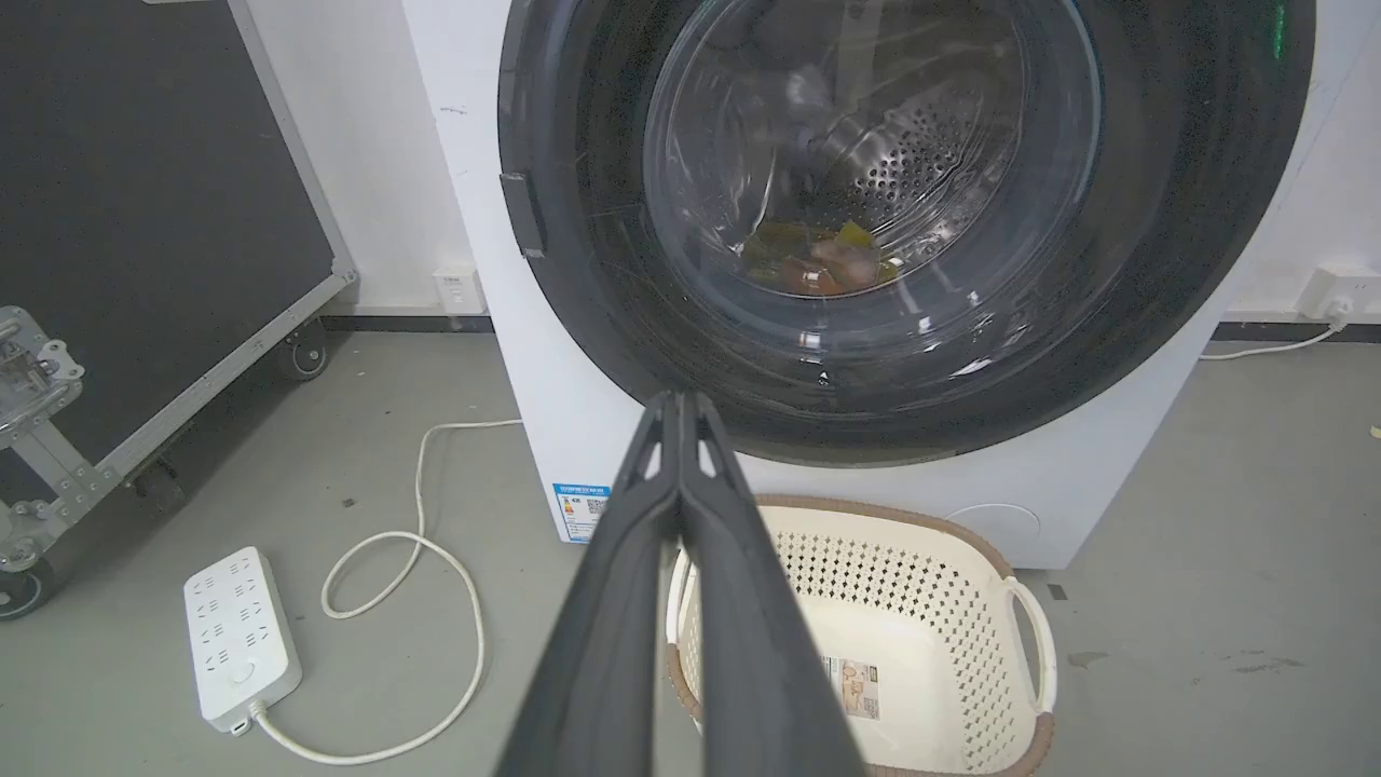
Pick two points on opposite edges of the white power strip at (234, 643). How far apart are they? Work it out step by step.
Real span ≈ 11.0 cm
Edge pixels: (192, 657), (287, 627)
Span in the image = √((287 − 192)² + (657 − 627)²) = 100 px
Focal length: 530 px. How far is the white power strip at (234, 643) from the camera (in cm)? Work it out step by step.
Depth = focal length × real span / span in the image = 530 × 11.0 / 100 = 58.3 cm
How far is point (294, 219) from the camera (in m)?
0.969
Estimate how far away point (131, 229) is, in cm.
69.4
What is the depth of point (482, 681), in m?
0.575
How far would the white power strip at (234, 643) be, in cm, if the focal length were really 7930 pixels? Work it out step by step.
Depth = focal length × real span / span in the image = 7930 × 11.0 / 100 = 872.3 cm
